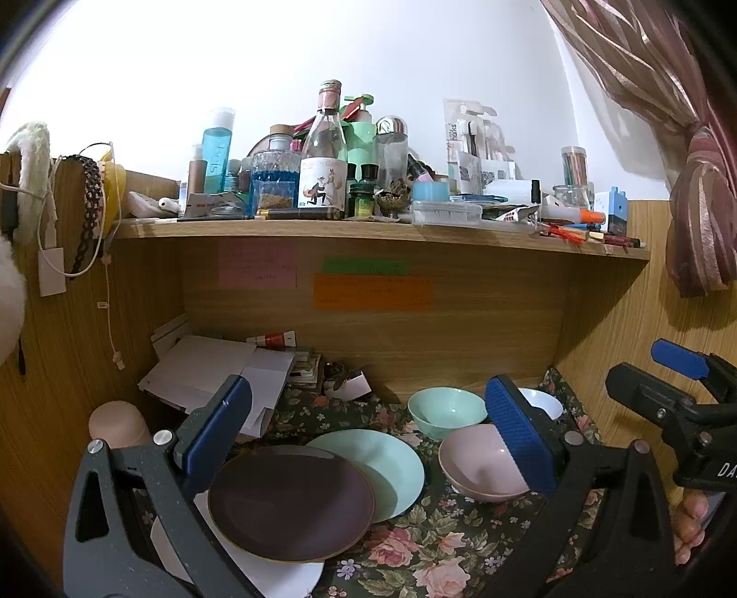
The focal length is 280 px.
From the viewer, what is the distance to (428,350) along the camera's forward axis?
20.32 inches

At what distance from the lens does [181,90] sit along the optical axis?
1.239 ft

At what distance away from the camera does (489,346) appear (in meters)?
0.52

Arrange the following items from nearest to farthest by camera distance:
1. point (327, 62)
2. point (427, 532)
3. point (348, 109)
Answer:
point (427, 532), point (348, 109), point (327, 62)

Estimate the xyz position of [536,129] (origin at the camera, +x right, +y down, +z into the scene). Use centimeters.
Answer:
(35.5, -35.4, 43.9)

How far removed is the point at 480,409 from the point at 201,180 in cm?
56.0

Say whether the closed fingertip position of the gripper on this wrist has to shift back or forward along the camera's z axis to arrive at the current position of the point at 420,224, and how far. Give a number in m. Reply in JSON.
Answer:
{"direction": "forward", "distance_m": 0.106}

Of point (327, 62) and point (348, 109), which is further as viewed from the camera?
point (327, 62)

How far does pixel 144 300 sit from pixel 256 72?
0.47 meters

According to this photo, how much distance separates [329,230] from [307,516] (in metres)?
0.33

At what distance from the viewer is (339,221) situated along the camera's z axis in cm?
24.3

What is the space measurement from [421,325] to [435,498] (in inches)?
11.77

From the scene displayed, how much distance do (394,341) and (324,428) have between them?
201mm

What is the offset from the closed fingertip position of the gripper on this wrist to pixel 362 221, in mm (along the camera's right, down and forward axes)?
(-5, -103, 116)

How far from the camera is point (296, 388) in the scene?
15.40 inches

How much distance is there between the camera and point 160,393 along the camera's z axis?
0.29 m

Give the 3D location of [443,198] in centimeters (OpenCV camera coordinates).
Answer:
(6.8, -8.9, 23.8)

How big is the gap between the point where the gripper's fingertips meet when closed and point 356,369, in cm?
34.0

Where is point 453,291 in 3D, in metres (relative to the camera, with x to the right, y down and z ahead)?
(0.152, -0.010, 0.493)

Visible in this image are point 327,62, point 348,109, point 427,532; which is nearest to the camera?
point 427,532

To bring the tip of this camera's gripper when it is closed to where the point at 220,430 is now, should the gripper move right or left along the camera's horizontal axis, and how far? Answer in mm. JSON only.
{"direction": "left", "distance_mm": 48}

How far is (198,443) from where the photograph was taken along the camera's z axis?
0.06m

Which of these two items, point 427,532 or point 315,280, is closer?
point 427,532

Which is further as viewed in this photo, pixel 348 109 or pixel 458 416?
pixel 458 416

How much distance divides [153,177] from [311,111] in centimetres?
29.5

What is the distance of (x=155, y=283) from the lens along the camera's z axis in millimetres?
368

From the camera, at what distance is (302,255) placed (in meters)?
0.46
